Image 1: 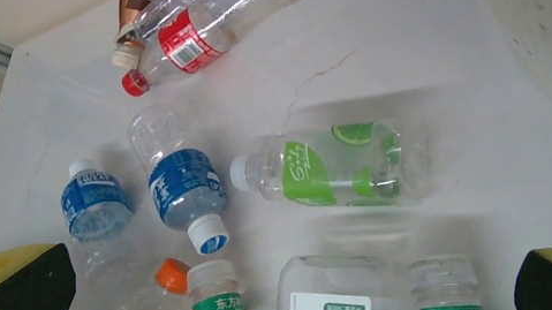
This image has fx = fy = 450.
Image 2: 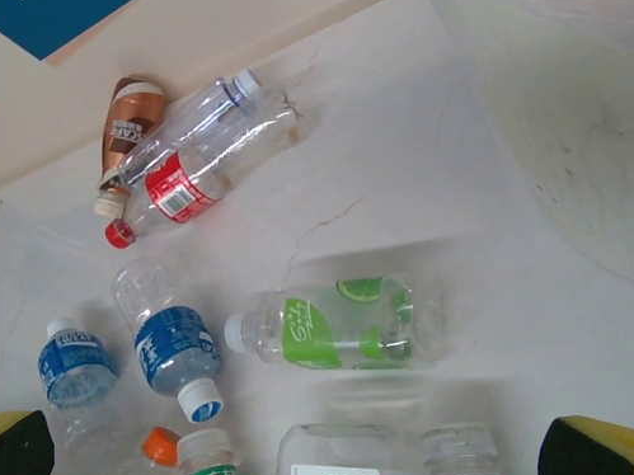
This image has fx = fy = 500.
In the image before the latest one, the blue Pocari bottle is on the left.
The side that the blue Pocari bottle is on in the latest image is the left.
